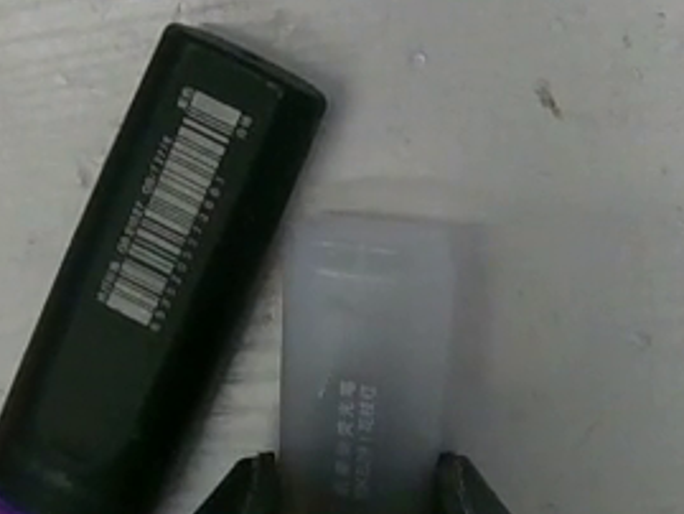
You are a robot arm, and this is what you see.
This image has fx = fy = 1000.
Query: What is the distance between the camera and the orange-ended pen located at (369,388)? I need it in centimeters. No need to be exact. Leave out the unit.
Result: 13
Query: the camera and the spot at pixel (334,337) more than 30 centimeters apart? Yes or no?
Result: No
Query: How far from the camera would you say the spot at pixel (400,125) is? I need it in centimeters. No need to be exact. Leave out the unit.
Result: 14
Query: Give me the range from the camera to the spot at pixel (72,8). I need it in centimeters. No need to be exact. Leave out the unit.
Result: 14
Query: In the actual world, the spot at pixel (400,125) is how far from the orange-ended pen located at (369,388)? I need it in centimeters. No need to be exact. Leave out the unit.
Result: 4
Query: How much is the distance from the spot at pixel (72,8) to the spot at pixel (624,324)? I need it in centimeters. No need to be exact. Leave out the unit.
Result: 9
